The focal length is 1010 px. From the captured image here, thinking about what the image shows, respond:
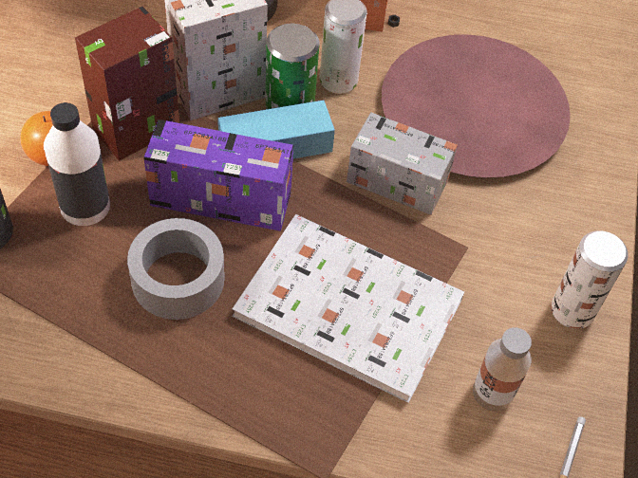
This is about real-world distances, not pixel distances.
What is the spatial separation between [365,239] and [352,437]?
0.259 m

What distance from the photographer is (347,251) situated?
1207 mm

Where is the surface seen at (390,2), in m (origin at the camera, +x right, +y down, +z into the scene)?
(0.105, -0.347, 1.481)

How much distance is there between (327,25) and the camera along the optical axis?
1.283m

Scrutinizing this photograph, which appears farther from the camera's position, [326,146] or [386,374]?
[326,146]

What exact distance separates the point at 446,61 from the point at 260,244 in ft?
1.312

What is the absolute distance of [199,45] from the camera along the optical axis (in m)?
1.225

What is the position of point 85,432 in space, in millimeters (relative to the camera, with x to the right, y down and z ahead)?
(-461, 384, 2006)

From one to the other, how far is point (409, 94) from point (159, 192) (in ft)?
1.232

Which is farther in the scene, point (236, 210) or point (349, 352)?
point (236, 210)

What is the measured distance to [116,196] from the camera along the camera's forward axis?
4.112 feet

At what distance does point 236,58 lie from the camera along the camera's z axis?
127.3cm

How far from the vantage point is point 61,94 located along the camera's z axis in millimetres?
1345

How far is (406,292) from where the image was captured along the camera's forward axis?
1180mm

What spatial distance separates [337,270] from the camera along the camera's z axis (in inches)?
46.89

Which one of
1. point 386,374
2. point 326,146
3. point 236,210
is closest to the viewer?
point 386,374

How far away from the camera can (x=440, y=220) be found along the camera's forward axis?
1265 mm

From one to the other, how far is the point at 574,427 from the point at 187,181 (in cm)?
52.1

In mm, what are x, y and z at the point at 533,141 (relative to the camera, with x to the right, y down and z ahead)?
(282, -128, 1333)

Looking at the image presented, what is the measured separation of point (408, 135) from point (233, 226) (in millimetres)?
243

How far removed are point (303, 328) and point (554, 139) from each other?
0.444 m

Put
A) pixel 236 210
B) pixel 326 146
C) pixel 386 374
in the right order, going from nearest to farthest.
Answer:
1. pixel 386 374
2. pixel 236 210
3. pixel 326 146
